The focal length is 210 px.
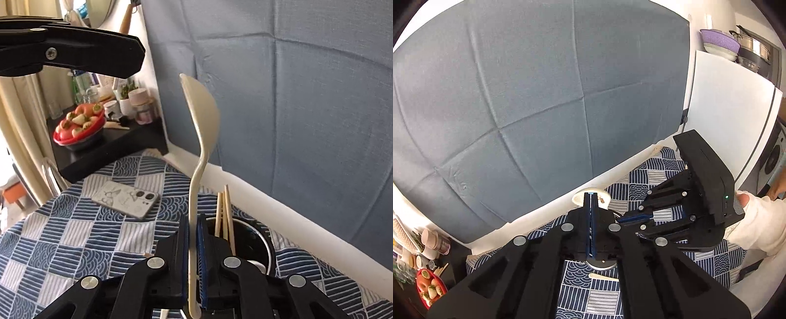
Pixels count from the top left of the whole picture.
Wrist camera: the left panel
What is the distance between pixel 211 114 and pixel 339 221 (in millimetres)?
336

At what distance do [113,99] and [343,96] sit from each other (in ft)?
2.408

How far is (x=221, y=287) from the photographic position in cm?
7.1

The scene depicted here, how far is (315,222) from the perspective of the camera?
1.164 feet

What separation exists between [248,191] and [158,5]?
0.483 m

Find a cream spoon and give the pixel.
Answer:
(200,131)

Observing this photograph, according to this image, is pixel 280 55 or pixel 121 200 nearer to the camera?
pixel 280 55

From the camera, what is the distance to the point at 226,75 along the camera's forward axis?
1.212 feet

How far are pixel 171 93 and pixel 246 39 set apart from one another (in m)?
0.291

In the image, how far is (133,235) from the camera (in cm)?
38.8

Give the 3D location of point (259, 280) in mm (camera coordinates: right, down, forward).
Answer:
(25, 46, 69)

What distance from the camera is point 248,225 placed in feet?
0.678

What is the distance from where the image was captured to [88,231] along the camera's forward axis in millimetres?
402

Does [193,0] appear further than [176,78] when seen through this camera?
No

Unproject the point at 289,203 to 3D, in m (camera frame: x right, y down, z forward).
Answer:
(0.188, 0.087, 0.392)

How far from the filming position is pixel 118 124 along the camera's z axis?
65.6 cm

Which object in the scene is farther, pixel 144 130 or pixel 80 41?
pixel 144 130

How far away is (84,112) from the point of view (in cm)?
55.6
